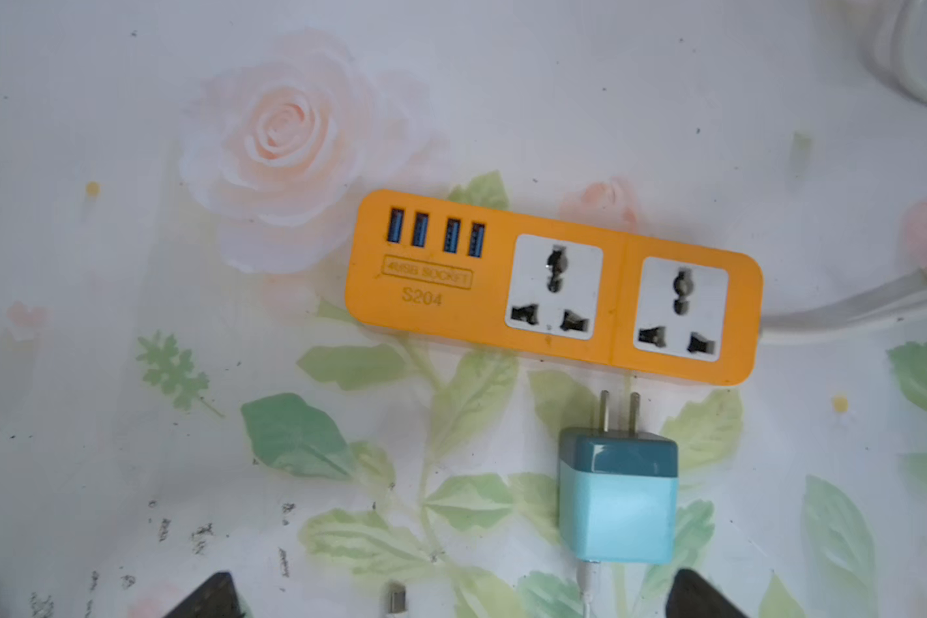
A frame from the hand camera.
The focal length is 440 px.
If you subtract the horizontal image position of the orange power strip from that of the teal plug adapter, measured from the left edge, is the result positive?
Yes

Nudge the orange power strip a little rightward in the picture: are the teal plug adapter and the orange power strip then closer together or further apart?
Closer together

